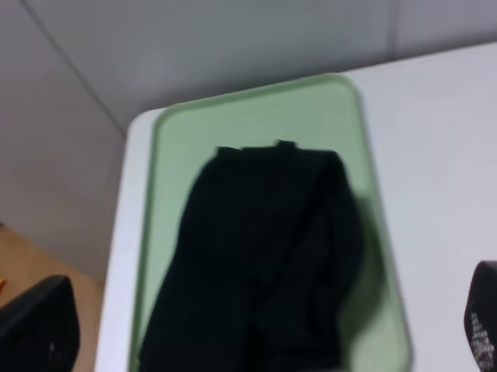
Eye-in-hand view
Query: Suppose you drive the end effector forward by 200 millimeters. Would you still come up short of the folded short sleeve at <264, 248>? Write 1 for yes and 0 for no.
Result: 1
